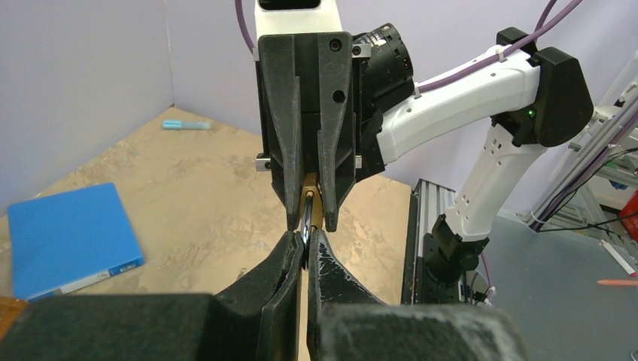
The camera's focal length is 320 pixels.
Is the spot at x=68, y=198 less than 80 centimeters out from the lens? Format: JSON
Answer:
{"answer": true}
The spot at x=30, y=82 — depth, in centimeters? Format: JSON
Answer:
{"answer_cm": 53.6}
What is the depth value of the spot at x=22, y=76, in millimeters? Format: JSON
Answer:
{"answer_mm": 521}
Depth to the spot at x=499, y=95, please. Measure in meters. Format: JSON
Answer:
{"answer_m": 0.340}
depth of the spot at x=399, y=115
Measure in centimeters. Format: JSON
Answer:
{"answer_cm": 33.4}
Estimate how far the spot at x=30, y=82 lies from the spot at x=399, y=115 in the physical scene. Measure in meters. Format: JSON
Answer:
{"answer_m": 0.611}
